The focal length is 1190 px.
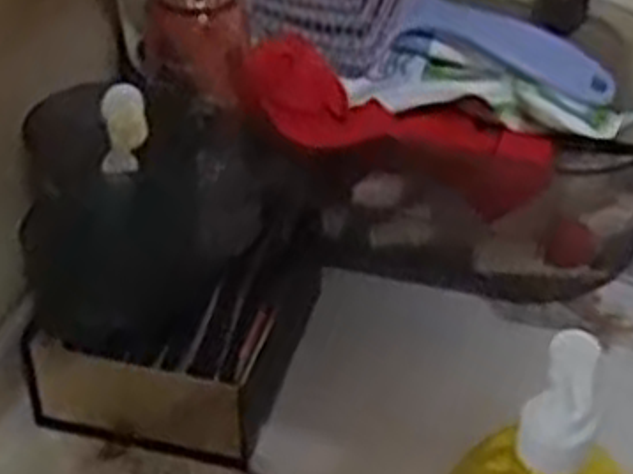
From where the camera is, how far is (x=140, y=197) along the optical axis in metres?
0.585

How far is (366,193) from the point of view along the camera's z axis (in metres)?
0.674

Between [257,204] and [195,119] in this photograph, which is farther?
[257,204]

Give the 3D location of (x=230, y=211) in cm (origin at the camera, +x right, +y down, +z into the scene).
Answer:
(-4.6, -1.3, 64.7)

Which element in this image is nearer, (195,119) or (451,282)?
(195,119)

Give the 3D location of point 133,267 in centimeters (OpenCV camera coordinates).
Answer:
(-9.0, 1.6, 59.2)

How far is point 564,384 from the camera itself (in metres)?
0.451

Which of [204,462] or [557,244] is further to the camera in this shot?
[557,244]

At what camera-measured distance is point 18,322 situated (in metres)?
0.604

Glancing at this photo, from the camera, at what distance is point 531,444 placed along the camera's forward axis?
46.4cm

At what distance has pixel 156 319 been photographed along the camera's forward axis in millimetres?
605

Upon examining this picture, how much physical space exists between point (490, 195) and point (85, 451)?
0.848 feet

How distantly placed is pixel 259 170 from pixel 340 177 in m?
0.045

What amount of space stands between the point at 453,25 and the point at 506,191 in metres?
0.097

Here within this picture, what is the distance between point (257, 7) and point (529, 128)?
16.6 cm

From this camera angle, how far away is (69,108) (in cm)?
55.1

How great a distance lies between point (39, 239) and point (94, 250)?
0.027 m

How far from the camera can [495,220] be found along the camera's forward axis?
0.668m

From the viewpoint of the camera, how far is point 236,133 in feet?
2.115

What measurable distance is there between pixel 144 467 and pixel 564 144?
11.27 inches

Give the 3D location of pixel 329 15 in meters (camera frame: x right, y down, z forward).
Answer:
(0.008, -0.123, 0.684)
